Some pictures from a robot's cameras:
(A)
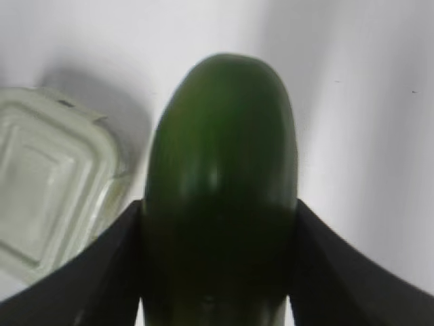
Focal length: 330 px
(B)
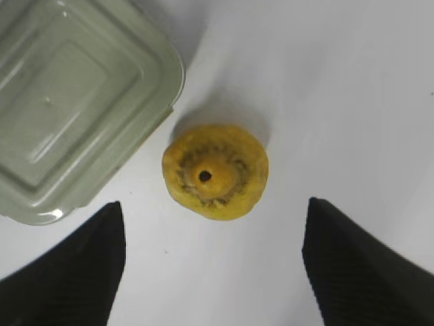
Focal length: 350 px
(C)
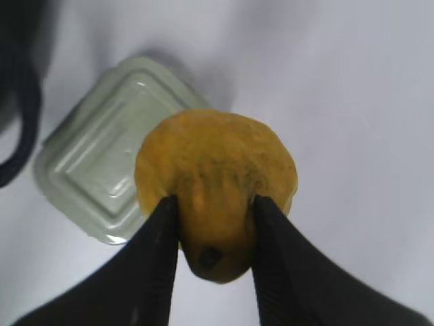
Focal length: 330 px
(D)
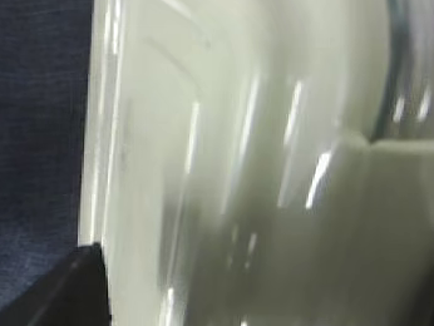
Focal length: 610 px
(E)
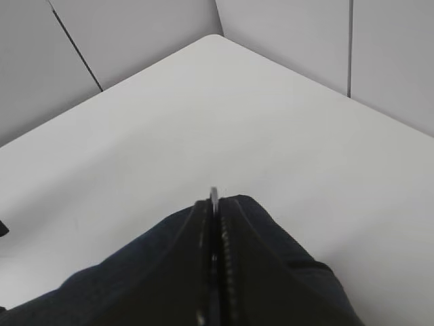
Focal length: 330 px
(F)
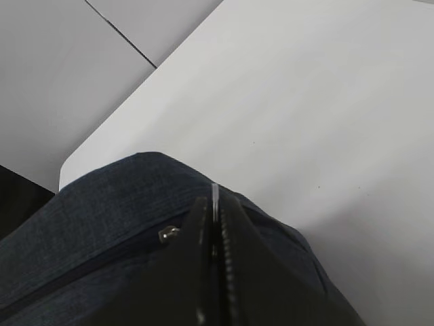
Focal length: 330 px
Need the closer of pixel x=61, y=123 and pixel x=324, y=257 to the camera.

Pixel x=324, y=257.

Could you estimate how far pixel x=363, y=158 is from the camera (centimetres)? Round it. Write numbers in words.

Thirty-one centimetres.

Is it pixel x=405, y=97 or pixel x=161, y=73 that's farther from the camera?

Pixel x=161, y=73.

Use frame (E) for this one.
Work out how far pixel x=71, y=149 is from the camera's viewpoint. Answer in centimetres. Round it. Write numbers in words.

Sixty-three centimetres.

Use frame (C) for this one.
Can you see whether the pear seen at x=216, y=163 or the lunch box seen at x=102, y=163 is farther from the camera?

The lunch box.

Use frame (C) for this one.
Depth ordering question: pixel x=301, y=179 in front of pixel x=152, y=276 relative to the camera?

No.

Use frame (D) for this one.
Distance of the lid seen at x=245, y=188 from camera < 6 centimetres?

No.

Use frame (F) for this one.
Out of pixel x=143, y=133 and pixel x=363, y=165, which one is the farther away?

Pixel x=143, y=133.

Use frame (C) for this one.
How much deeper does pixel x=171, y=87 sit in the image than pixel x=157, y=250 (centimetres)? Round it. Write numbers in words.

Eighteen centimetres.

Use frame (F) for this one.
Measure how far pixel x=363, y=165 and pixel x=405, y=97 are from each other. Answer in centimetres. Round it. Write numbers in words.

Eight centimetres.

